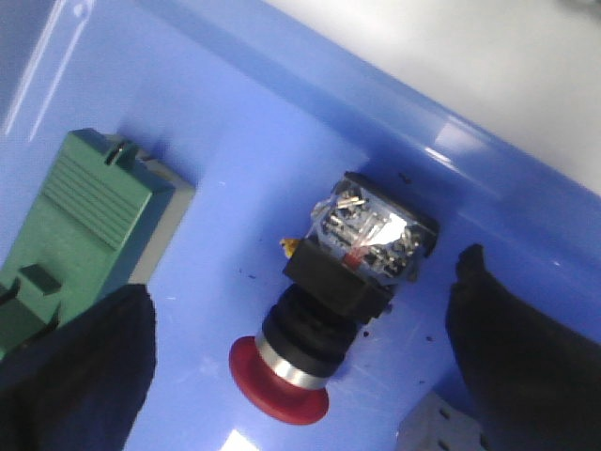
| estimated depth of the blue plastic tray at (236, 123) | 167 mm |
| depth of pixel (541, 410) | 80 mm |
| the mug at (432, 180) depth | Not found |
| pixel of the green block | (89, 226) |
